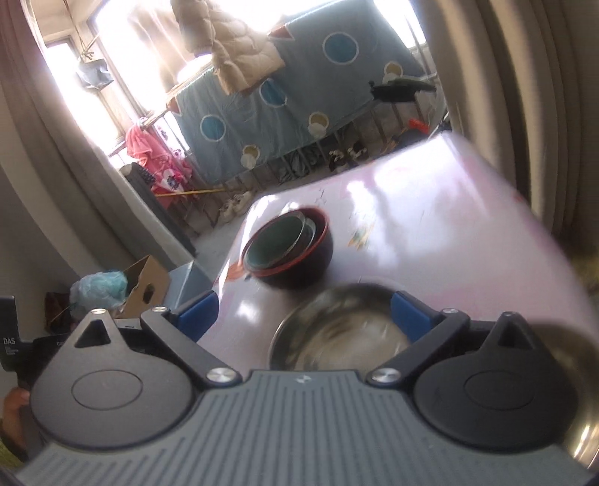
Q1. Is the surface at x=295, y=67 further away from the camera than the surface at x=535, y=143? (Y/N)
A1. Y

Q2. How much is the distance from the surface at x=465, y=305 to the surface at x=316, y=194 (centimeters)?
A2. 43.1 centimeters

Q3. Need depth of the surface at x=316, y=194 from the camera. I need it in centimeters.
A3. 63.8 centimeters

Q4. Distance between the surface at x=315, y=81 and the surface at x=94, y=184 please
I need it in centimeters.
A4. 136.7 centimeters

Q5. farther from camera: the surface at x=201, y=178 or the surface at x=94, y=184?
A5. The surface at x=201, y=178

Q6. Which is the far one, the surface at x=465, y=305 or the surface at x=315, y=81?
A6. The surface at x=315, y=81

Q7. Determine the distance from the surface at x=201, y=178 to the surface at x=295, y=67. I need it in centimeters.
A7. 139.5 centimeters

